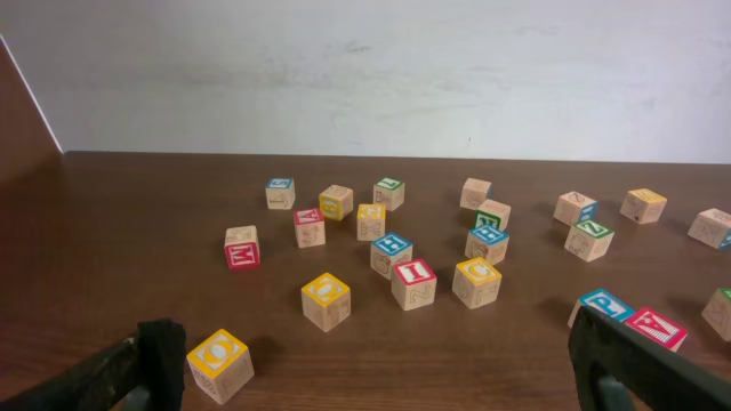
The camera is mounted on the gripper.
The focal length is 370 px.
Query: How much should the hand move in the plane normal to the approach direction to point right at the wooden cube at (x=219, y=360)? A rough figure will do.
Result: left 10 cm, then down 13 cm
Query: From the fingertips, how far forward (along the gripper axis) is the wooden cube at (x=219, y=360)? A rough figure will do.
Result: 11 cm
